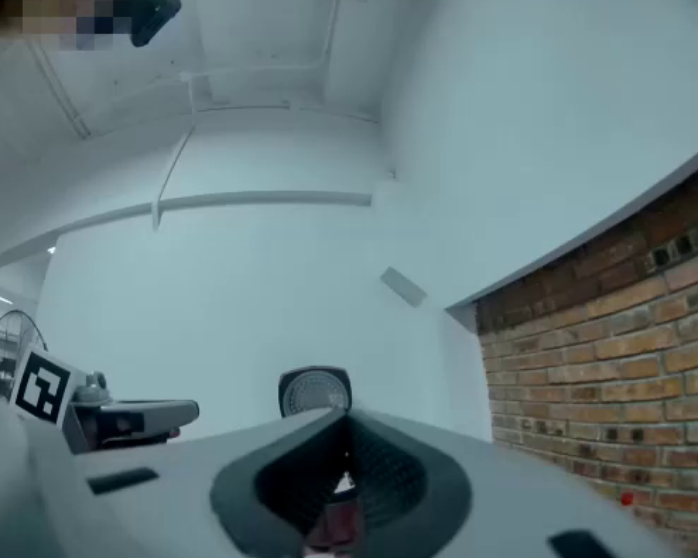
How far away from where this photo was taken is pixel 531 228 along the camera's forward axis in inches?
18.66

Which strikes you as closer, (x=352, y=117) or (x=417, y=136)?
(x=417, y=136)

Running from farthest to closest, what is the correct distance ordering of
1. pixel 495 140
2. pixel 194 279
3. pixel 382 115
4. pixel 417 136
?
pixel 382 115 → pixel 417 136 → pixel 194 279 → pixel 495 140

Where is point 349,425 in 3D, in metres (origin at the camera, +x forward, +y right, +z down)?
(0.092, 0.000, 0.074)

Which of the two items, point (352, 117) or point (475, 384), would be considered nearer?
point (475, 384)

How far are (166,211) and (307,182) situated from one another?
2.750 ft

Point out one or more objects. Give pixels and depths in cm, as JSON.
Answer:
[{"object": "lid", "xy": [314, 390], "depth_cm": 68.5}]

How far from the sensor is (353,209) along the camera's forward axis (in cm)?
122.3

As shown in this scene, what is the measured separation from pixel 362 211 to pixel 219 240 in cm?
78.8

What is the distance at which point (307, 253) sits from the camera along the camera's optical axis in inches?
41.41

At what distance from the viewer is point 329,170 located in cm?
123.6

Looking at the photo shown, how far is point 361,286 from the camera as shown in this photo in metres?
1.030

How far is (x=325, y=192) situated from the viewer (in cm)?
116.1

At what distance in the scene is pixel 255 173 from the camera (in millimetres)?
1136

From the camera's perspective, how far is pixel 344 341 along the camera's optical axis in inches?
35.68

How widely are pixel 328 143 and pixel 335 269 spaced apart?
0.930 metres

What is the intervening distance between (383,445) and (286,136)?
1.691m

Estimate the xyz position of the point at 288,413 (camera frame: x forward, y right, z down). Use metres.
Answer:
(0.635, -0.212, 0.459)
